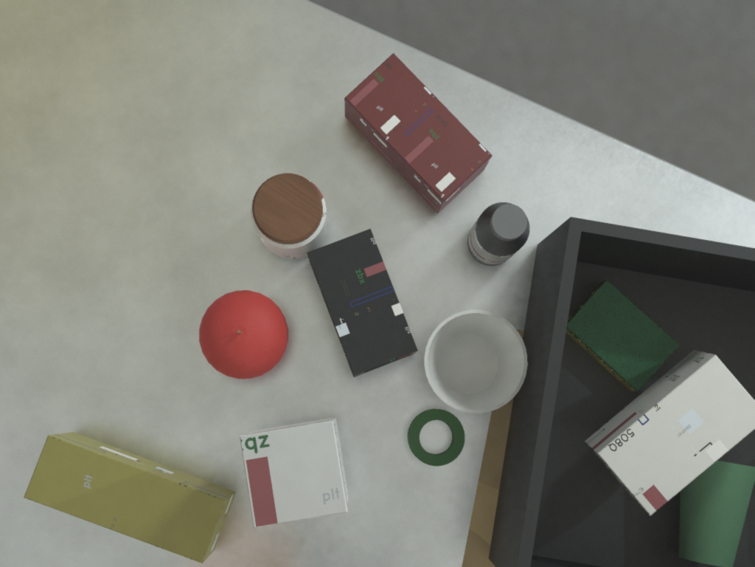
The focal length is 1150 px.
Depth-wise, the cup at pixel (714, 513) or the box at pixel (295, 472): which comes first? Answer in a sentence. Between the cup at pixel (714, 513) and the box at pixel (295, 472), the lens is nearest to the box.
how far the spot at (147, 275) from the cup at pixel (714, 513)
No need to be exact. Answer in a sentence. The real-world distance between the spot at (147, 275) and the cup at pixel (714, 513) is approximately 56 cm.
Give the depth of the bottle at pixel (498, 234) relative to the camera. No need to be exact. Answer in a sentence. In camera coordinates, the bottle at pixel (498, 234) has a depth of 98 cm.
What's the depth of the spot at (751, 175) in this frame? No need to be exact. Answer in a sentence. The photo places the spot at (751, 175) at a depth of 175 cm.
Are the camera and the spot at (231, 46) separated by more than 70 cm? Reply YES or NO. YES.
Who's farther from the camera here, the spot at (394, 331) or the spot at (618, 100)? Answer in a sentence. Checking the spot at (394, 331) against the spot at (618, 100), the farther from the camera turns out to be the spot at (618, 100).
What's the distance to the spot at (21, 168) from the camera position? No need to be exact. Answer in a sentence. Seen from the camera, the spot at (21, 168) lies at a depth of 110 cm.
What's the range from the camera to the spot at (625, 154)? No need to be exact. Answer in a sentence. The camera is separated from the spot at (625, 154) by 112 cm.
